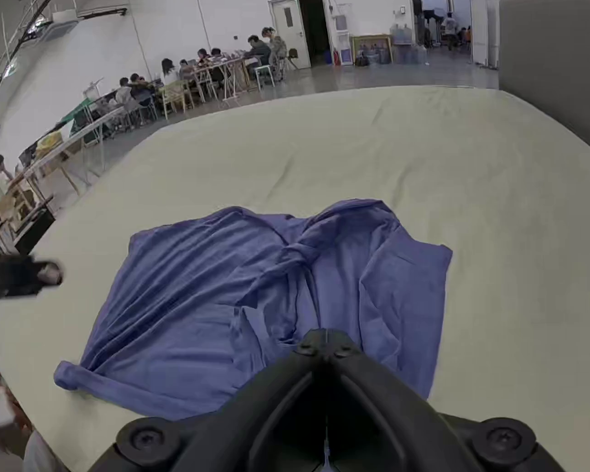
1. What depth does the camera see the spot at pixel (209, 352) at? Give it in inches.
The camera is 11.1 in from the spot at pixel (209, 352).
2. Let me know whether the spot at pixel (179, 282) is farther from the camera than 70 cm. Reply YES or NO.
NO
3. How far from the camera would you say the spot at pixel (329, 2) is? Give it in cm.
About 471.7 cm from the camera.
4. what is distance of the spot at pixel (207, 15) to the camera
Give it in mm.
5320 mm.
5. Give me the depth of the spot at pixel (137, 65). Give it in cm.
Its depth is about 646.8 cm.
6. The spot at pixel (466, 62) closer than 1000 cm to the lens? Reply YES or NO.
YES
